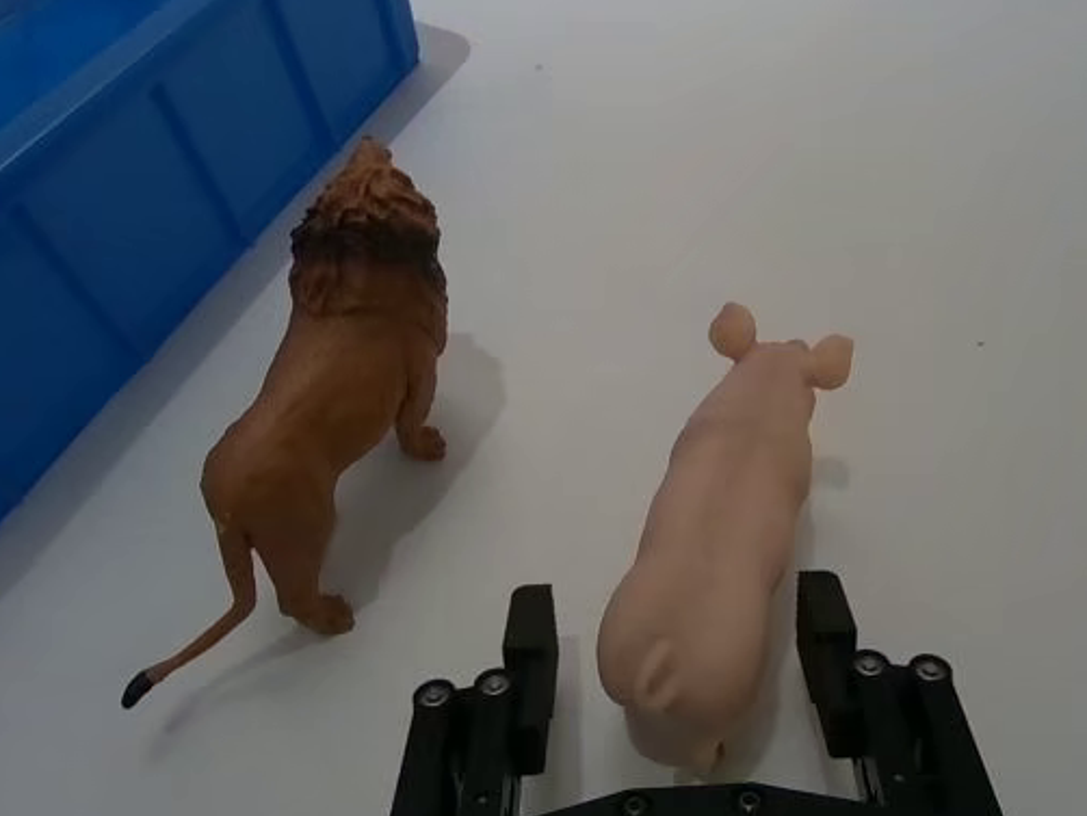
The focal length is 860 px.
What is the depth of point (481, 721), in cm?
14.0
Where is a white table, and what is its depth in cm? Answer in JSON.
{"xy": [1046, 200], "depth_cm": 27.1}
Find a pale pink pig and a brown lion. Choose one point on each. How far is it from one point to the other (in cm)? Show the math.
Pale pink pig: pixel (724, 501), depth ≈ 16.7 cm
Brown lion: pixel (345, 392), depth ≈ 17.2 cm
Offset across the image ≈ 7.9 cm
Depth offset = 17.2 - 16.7 = 0.5 cm
Distance = √(offset across the image² + depth offset²) = √(7.9² + 0.5²) = 7.9 cm
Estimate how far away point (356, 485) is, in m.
0.211
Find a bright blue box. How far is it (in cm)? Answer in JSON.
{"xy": [159, 113], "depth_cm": 21.0}
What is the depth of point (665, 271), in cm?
25.5
